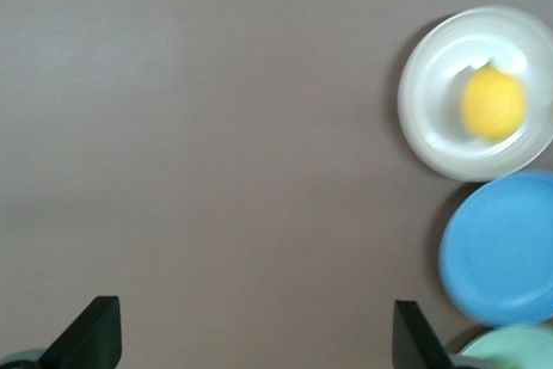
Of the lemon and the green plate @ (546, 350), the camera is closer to the lemon.
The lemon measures seven centimetres across.
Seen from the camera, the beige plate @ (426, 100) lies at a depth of fifty-five centimetres.
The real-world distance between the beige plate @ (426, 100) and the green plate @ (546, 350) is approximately thirty-seven centimetres.
